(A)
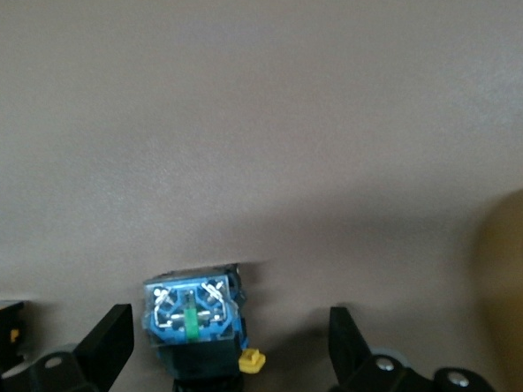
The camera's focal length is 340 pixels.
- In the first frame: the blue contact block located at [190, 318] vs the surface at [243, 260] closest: blue contact block located at [190, 318]
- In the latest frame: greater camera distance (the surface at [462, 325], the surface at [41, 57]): surface at [41, 57]
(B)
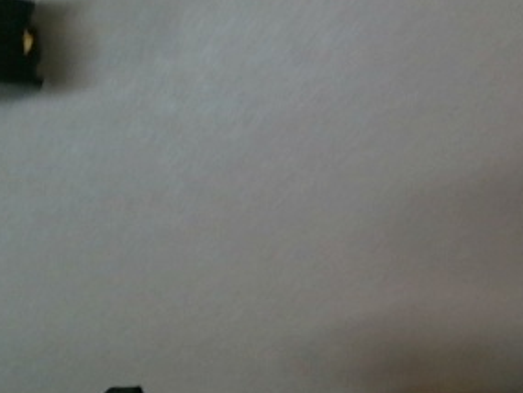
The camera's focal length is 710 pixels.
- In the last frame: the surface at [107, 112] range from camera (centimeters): 23.9
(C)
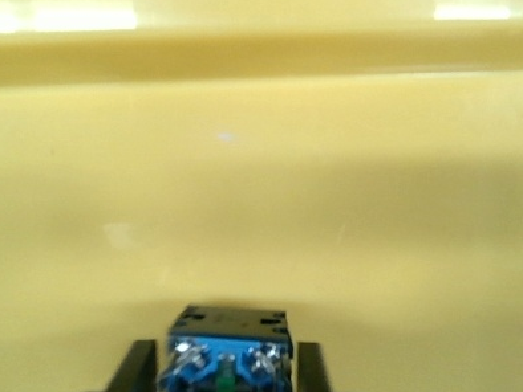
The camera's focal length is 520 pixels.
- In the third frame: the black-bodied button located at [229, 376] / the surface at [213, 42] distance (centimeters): 9.2
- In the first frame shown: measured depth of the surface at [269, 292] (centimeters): 15.4
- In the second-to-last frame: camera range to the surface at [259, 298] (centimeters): 23.0
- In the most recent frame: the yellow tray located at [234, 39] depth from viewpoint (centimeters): 14.1
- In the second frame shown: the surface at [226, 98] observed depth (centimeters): 22.6
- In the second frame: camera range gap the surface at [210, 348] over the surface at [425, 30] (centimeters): 3.4
